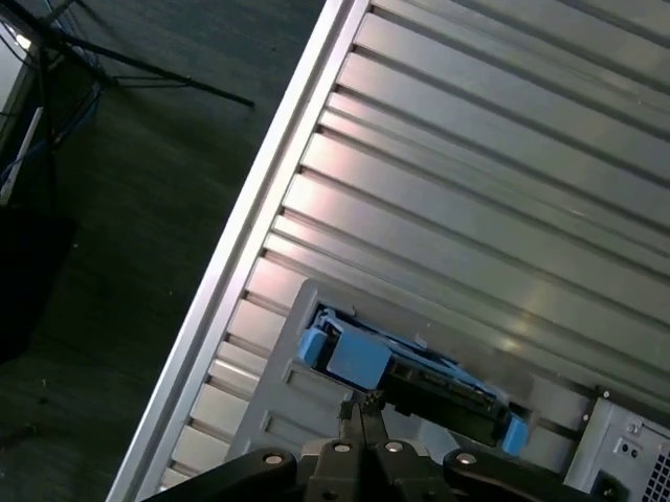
Is it the surface at 477,173 or the surface at 464,387 that's farther from the camera?
A: the surface at 477,173
B: the surface at 464,387
A
The surface at 225,55 nearer to the lens than the surface at 430,470?
A: No
B: Yes
A
Depth reading at the surface at 445,412?
A: 205 millimeters
B: 47 millimeters
C: 98 millimeters
A
What's the spatial distance between the surface at 477,173 and the surface at 464,387?
A: 218 millimeters
B: 372 millimeters
A
Can you tell how far the surface at 104,372 is from the camera?
A: 2548 millimeters
B: 1178 millimeters
C: 544 millimeters
D: 5514 millimeters
B
